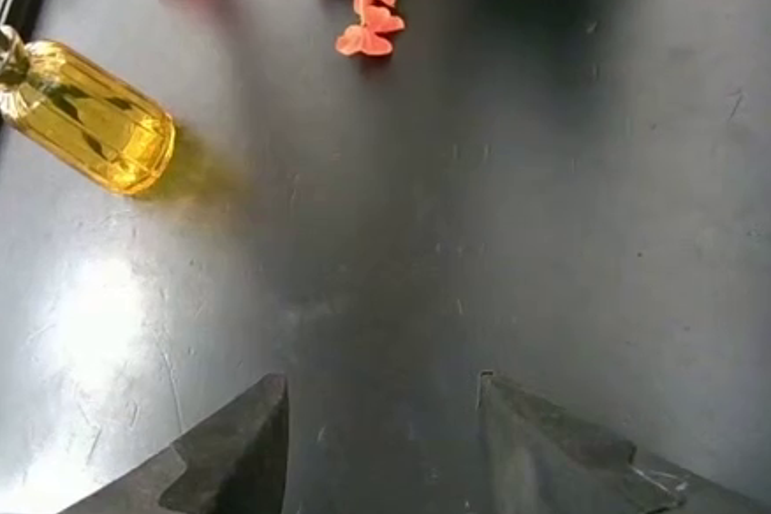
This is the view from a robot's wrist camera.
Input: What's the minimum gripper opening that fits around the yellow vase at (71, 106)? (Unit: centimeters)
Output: 5.5 cm
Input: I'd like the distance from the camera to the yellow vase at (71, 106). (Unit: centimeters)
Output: 31.6 cm
